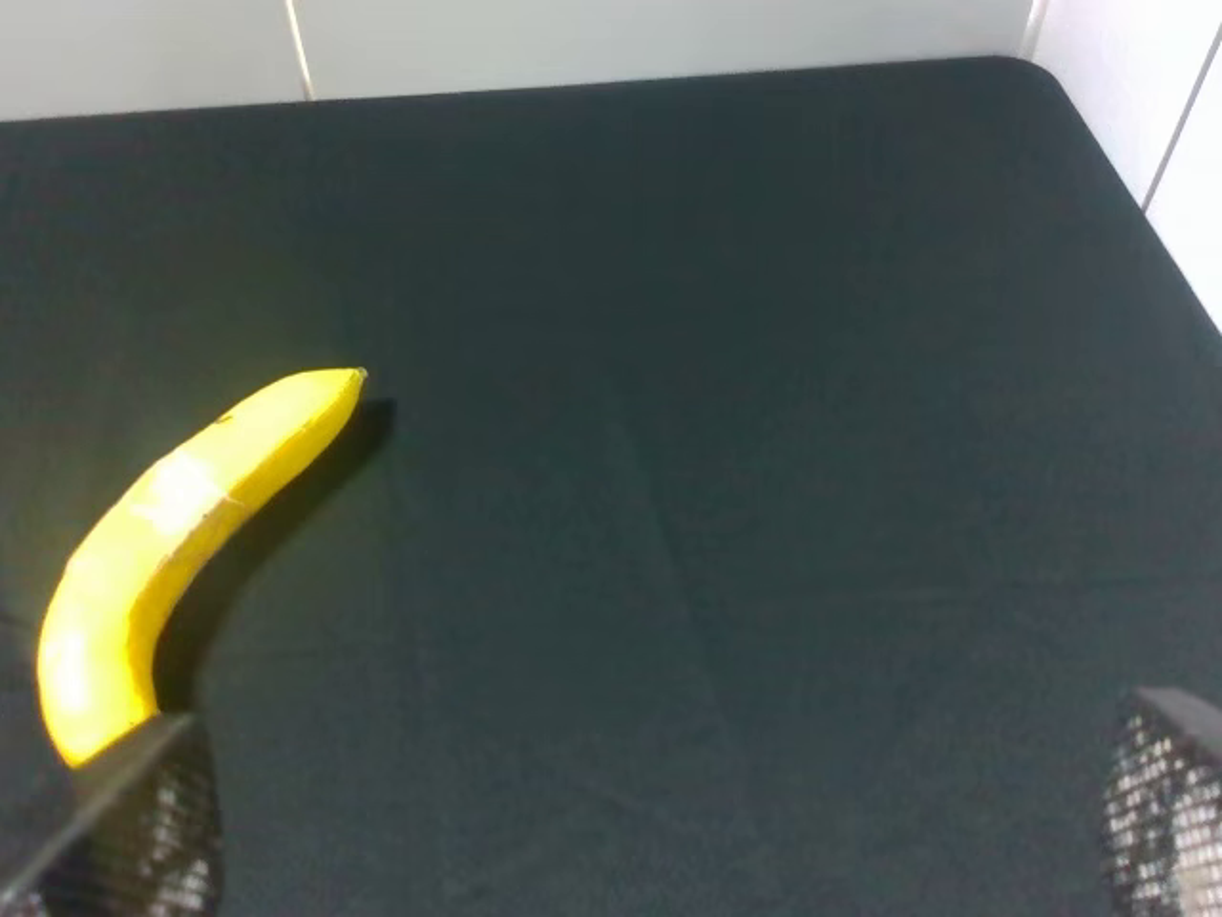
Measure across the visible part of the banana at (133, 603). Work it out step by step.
Real span ≈ 15.7 cm
Endpoints: (48, 734), (282, 378)
Span in the image = √((282 − 48)² + (734 − 378)²) = 426 px
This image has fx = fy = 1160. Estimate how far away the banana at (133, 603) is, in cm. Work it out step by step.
Depth = focal length × real span ÷ span in the image = 1160 × 15.7 ÷ 426 = 42.8 cm
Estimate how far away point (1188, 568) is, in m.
0.447
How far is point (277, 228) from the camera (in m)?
0.576
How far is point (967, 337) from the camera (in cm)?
53.0
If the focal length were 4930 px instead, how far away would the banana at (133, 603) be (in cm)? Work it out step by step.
Depth = focal length × real span ÷ span in the image = 4930 × 15.7 ÷ 426 = 181.7 cm
